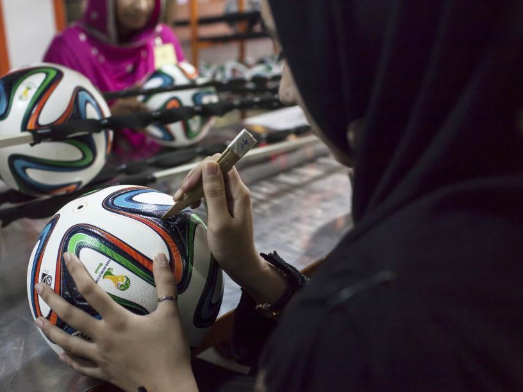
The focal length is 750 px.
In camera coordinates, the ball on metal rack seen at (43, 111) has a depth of 119.6 cm.
